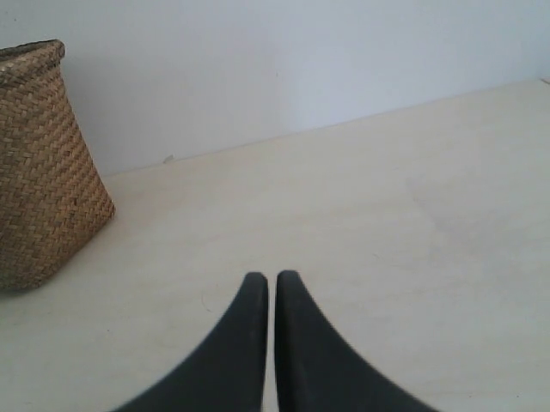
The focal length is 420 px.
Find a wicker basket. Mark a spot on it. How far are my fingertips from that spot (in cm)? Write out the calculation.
Where the fingertips would meet: at (270, 300), depth ≈ 12.0 cm
Wicker basket: at (43, 164), depth ≈ 47.4 cm
Forward = object depth − fingertip depth = 47.4 − 12.0 = 35.4 cm
Right of the fingertips ≈ -25.4 cm
Down from the fingertips ≈ -5.8 cm
Straight-line distance = √(forward² + right² + down²) = √(35.4² + (-25.4)² + (-5.8)²) = 44.0 cm
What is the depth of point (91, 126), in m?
0.690
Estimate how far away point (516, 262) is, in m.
0.359
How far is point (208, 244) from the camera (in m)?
0.491
